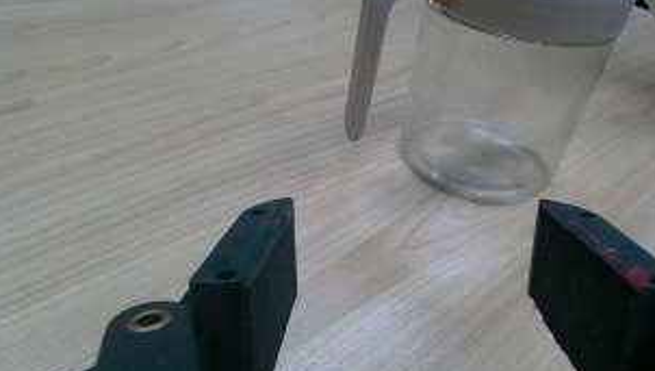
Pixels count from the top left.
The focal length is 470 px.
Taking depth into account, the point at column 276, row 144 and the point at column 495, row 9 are 11.9cm apart.
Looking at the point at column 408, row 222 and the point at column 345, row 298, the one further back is the point at column 408, row 222.
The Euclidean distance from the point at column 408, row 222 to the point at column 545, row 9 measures 9.4cm.
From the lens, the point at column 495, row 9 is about 16.1cm away.
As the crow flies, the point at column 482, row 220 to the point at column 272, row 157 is 10.1cm.
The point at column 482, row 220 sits 20.0cm from the camera.
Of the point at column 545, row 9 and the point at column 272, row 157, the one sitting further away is the point at column 272, row 157.
